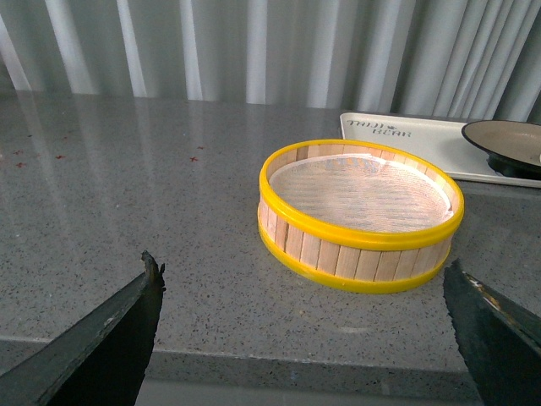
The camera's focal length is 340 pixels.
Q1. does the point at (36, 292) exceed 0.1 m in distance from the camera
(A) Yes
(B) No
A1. (A)

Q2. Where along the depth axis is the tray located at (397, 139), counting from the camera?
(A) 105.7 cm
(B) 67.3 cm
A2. (B)

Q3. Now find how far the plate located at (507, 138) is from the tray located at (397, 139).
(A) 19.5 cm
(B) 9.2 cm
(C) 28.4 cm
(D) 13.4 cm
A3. (A)

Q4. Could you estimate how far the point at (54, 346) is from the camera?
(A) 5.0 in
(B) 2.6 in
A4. (B)

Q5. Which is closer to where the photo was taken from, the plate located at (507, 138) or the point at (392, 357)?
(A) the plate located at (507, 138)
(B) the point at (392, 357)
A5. (B)

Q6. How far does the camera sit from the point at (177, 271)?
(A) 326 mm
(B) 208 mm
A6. (A)

